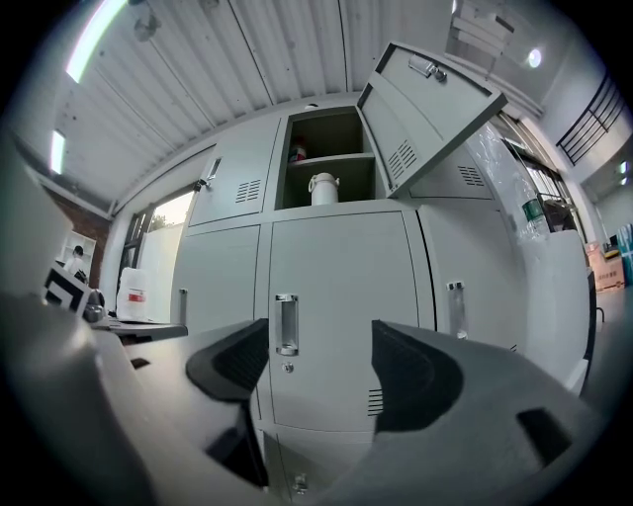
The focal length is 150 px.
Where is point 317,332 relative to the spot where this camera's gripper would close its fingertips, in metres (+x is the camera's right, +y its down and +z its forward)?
(0.007, 0.086, 0.124)

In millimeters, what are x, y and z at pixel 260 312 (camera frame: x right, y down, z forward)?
(-106, 118, 255)

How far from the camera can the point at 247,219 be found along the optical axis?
0.319 metres

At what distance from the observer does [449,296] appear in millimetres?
201

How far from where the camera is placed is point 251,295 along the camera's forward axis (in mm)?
267

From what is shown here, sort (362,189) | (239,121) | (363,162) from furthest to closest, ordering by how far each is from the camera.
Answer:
(239,121) → (362,189) → (363,162)

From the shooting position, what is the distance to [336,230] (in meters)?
0.275

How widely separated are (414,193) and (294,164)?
34.2cm

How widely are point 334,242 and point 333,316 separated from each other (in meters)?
0.129

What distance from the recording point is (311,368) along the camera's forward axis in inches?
8.45

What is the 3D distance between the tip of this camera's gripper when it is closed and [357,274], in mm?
159

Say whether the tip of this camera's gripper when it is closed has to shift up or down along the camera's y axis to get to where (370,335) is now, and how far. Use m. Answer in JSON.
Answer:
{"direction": "down", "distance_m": 0.087}

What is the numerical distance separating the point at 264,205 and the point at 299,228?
0.359 ft

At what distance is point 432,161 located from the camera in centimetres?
17.8

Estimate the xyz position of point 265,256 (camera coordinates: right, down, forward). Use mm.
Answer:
(-103, 14, 285)

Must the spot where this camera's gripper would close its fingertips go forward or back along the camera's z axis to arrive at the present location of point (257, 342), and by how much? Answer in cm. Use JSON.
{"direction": "back", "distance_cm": 3.3}

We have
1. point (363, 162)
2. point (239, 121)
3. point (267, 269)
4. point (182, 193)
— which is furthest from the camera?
point (182, 193)

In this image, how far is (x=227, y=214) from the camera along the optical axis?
0.336 metres

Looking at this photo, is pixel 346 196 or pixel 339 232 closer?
pixel 339 232

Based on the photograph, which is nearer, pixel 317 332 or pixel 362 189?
pixel 317 332

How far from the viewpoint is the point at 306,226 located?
28.8cm

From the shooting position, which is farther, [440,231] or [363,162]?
[363,162]

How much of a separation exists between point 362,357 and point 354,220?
239 mm

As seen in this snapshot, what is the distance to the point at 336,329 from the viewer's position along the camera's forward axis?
0.227 metres

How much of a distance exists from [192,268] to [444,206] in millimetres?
598

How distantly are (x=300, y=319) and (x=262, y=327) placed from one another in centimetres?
17.6

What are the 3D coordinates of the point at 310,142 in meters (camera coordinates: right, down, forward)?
(-0.032, -0.445, 0.547)
